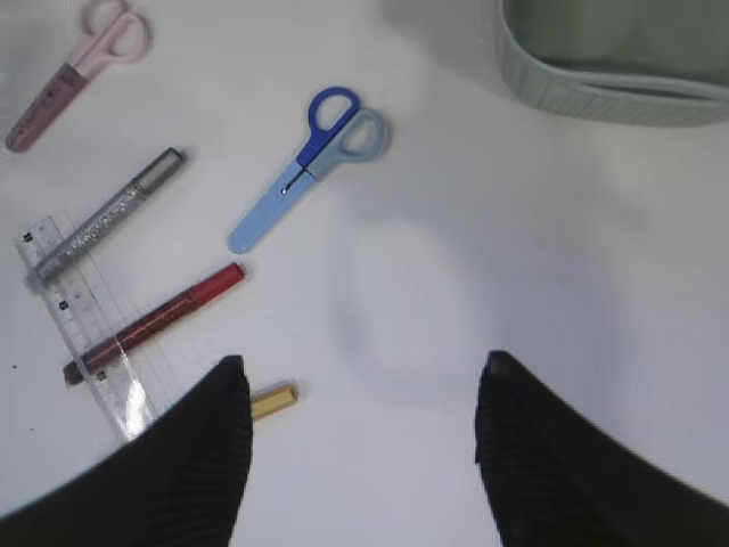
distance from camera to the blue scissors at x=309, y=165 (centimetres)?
approximately 34.3 cm
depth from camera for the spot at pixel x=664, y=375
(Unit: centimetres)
approximately 31.3 cm
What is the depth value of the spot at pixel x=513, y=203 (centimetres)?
approximately 33.2 cm
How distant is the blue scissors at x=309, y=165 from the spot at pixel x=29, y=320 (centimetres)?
approximately 21.1 cm
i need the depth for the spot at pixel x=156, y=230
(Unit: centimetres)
approximately 36.1 cm
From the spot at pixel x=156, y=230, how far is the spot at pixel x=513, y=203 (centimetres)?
approximately 22.4 cm
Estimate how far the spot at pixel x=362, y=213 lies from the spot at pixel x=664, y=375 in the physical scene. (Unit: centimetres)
approximately 19.4 cm
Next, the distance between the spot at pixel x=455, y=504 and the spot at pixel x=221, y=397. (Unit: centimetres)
approximately 26.8 cm
